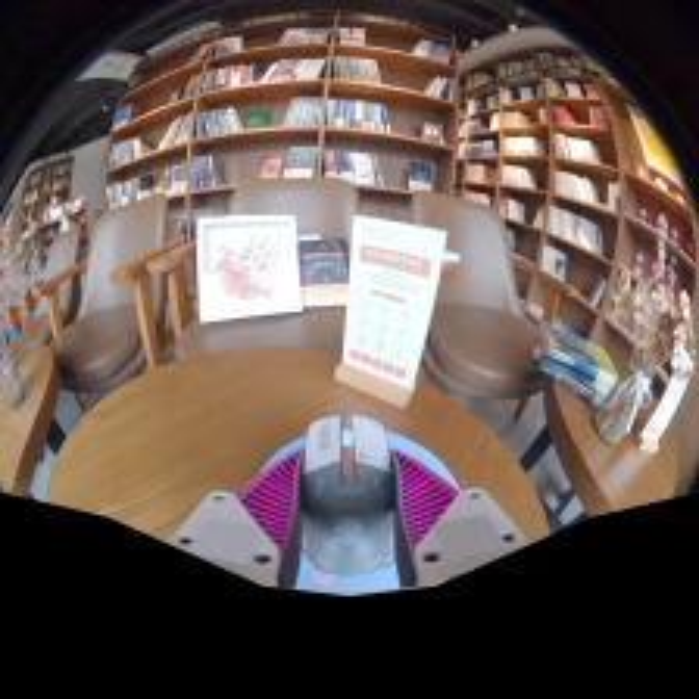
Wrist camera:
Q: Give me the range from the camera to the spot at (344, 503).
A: 4.5 in
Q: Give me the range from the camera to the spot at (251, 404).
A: 12.5 in
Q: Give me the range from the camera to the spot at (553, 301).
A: 31.1 in
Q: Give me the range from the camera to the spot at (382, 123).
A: 48.3 in
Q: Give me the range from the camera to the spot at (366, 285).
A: 12.0 in
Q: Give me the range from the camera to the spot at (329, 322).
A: 27.7 in
